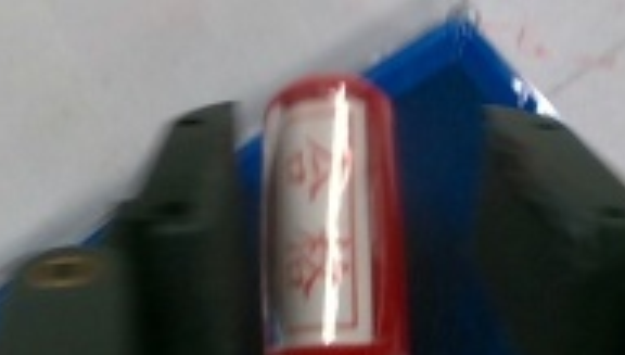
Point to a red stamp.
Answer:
[333, 249]

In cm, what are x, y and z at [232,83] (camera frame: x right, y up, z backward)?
(-2.0, 2.3, -17.7)

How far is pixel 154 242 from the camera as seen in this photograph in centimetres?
8.0

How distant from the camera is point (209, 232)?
0.266 ft

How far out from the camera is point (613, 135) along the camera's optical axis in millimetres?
166

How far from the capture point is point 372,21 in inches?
7.19

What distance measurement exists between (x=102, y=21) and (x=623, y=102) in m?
0.13

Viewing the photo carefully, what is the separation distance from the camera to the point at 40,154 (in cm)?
17.3

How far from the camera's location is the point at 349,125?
107 mm

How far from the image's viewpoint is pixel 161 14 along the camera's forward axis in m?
0.19

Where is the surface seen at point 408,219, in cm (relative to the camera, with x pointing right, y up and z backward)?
(2.0, -0.9, -14.5)

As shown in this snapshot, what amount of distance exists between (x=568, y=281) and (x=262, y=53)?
11.7 cm

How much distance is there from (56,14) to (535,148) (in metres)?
0.14

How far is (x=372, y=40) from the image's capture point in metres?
0.18
